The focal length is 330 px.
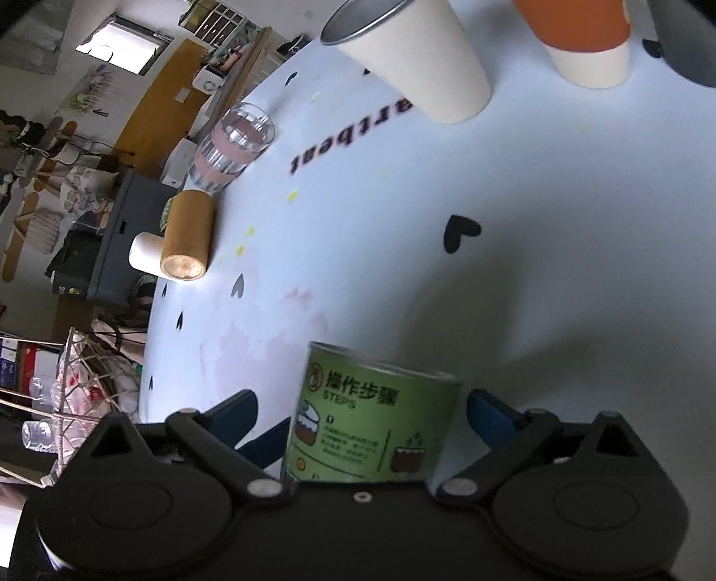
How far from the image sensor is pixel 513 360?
148mm

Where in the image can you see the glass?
(233, 143)

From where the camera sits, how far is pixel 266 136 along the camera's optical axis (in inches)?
14.84

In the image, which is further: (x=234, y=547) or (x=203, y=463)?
(x=203, y=463)

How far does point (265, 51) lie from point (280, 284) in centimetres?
267.6

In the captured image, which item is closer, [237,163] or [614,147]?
[614,147]

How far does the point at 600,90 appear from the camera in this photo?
13.4 cm

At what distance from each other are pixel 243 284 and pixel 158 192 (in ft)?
5.715

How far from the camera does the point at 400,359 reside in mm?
190

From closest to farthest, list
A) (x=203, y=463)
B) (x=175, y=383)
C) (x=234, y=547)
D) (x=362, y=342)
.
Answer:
1. (x=234, y=547)
2. (x=203, y=463)
3. (x=362, y=342)
4. (x=175, y=383)

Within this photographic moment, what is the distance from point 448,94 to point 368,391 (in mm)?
185

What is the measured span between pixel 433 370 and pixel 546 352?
0.201 ft

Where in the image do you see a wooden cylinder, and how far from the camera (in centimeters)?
[186, 237], 38.8 centimeters

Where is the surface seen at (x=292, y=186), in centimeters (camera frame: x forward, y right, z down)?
(32.1, -7.5, -12.7)

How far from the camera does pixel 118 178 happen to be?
1.553m

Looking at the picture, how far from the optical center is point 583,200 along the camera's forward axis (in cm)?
13.8

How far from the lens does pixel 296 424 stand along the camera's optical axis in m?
0.122

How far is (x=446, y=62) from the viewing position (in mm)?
150

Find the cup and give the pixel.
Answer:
[372,425]

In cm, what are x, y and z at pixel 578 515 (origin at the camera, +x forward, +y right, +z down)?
(4.0, 3.6, 3.5)
